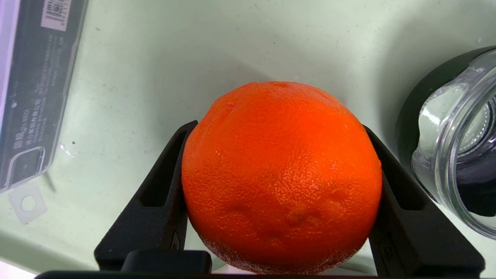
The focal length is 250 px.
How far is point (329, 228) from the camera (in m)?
0.068
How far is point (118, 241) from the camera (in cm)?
6.5
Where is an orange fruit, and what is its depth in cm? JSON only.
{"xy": [283, 174], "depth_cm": 6.7}
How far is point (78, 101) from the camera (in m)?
0.136
